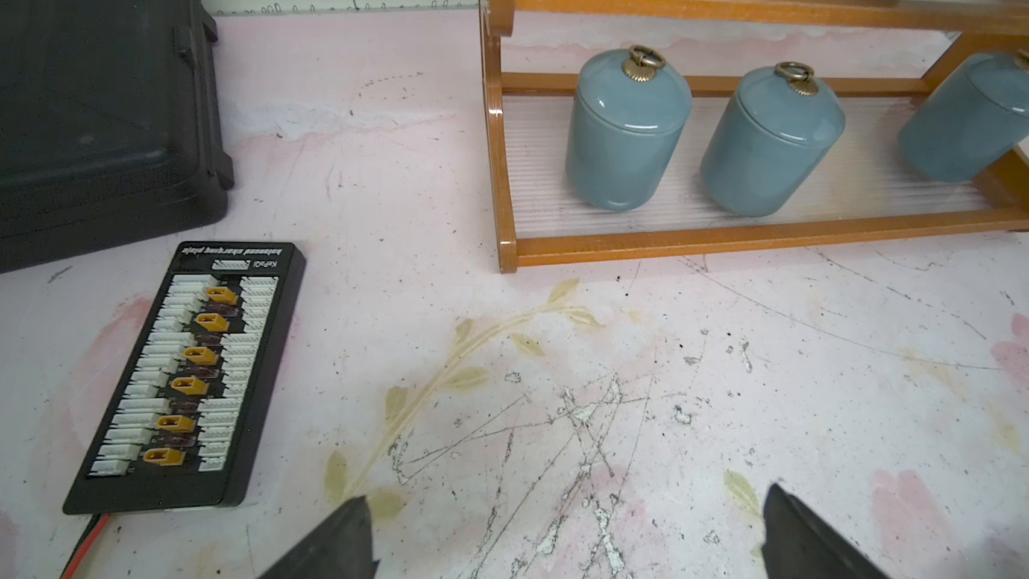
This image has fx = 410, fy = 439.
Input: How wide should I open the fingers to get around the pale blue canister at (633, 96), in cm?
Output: 6.9
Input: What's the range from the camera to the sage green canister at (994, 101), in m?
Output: 0.316
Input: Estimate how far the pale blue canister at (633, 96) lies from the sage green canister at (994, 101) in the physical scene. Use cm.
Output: 30.4
